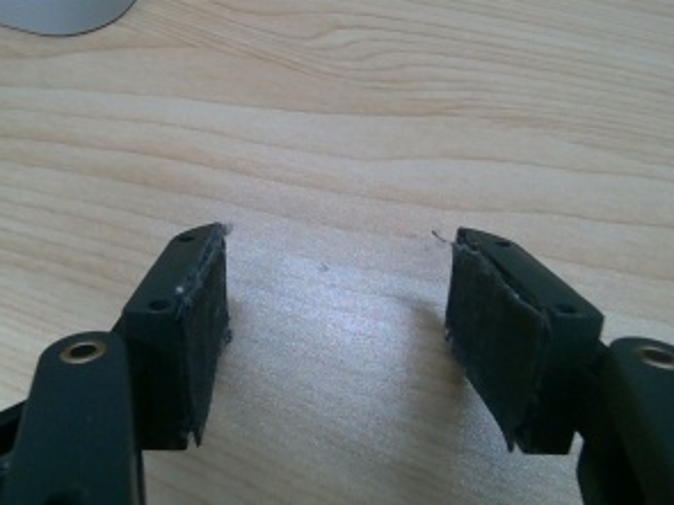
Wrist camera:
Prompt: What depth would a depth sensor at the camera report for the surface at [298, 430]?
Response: It's about 3.9 in away.

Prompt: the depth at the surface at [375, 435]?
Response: Its depth is about 4.0 in.

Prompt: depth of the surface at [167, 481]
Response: I'd say 3.6 in.

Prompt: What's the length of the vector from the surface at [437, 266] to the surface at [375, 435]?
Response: It's about 1.7 in.

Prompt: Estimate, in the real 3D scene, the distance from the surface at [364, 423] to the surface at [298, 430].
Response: 0.5 in

